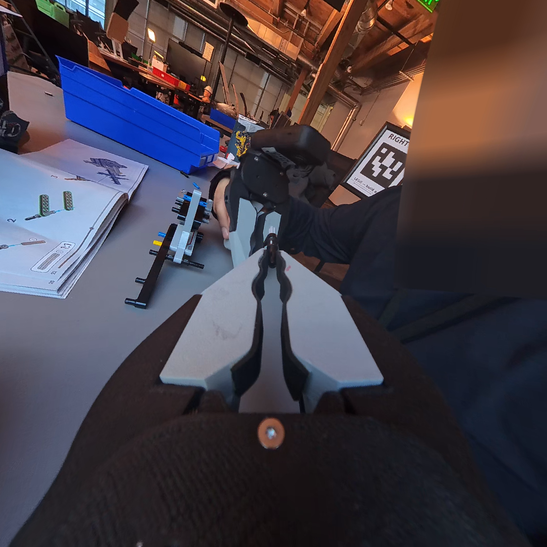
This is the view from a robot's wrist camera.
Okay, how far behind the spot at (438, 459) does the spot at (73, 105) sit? Just about 0.42 m.
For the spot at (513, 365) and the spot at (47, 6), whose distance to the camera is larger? The spot at (47, 6) is the more distant one.
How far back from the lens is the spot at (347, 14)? 2.83 m from the camera.
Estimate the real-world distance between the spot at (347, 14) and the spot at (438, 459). Around 4.35 m, point to point.
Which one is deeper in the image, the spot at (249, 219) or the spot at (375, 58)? Probably the spot at (375, 58).
